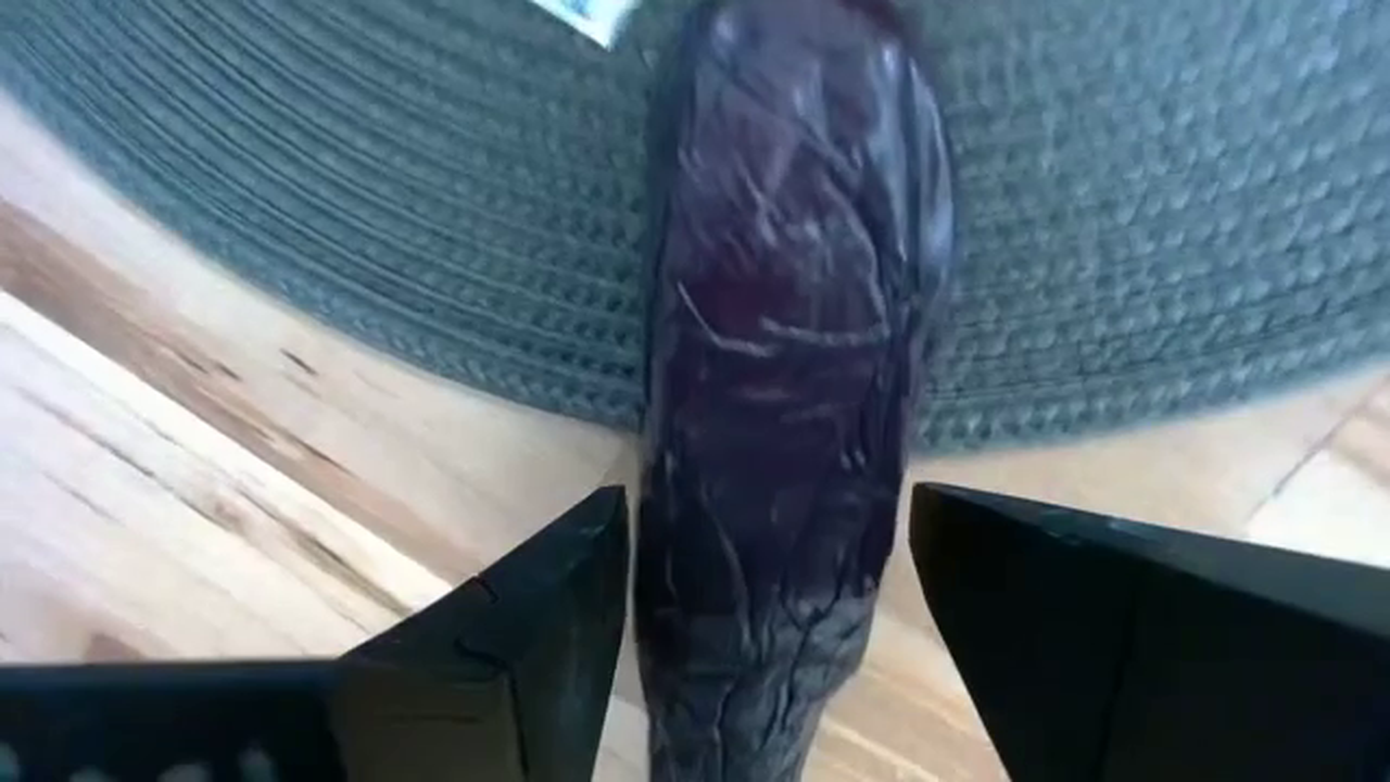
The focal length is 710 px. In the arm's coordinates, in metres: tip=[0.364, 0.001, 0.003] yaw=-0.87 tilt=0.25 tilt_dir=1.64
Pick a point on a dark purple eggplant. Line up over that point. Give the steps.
Dark purple eggplant: pixel (793, 370)
Where the gripper would land: (778, 512)
Offset right in the picture ≈ 0.003 m
Offset up in the picture ≈ 0.026 m
Picture right, in the arm's axes = (cos(yaw), sin(yaw)) = (cos(-0.87), sin(-0.87)) = (0.645, -0.764)
Picture up, in the arm's axes = (-sin(yaw), cos(yaw)) = (0.764, 0.645)
Move = offset right * picture right + offset up * picture up = 0.003 * (0.645, -0.764) + 0.026 * (0.764, 0.645) = (0.022, 0.014) m
Target = tip + move = (0.364, 0.001) + (0.022, 0.014) = (0.386, 0.015) m
Distance to move = sqrt(0.022^2 + 0.014^2) = 0.026 m
Lined up before the move (within 0.02 m)? 0.026 >= 0.02, so no
